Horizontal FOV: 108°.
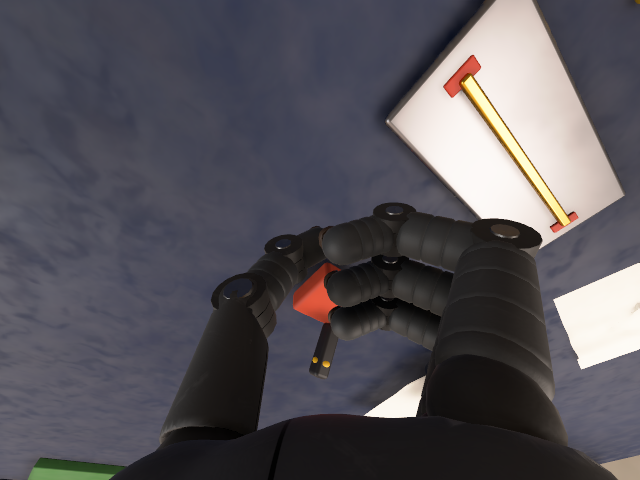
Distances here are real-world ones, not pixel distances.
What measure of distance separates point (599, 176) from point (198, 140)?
331mm

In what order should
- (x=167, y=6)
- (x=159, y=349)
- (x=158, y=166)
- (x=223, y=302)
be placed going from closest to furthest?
(x=223, y=302) → (x=167, y=6) → (x=158, y=166) → (x=159, y=349)

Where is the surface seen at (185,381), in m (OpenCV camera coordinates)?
(-0.037, 0.039, 0.064)

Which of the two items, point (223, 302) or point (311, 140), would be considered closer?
point (223, 302)

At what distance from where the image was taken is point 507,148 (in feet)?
0.578

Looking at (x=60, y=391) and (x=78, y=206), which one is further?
(x=60, y=391)

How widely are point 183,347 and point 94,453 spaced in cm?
53.4

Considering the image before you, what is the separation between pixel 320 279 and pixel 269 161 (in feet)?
0.375

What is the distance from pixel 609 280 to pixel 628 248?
0.172 ft

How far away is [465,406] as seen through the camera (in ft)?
0.117

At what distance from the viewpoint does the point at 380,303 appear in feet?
0.364

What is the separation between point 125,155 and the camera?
181mm

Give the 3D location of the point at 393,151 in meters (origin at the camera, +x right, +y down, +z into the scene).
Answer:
(0.060, -0.072, 0.190)

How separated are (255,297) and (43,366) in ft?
1.565

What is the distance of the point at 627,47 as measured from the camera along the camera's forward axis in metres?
0.159

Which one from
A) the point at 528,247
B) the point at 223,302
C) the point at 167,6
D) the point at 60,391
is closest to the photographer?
the point at 528,247

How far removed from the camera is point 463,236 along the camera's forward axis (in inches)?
2.85

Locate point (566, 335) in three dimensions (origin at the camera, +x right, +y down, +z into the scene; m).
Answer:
(0.381, 0.148, 0.362)

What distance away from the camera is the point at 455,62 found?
0.488 ft

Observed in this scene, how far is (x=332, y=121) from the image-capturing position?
0.575 feet

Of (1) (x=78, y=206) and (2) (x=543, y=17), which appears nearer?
(2) (x=543, y=17)

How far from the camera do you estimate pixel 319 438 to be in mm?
31

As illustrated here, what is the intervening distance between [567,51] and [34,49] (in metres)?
0.343
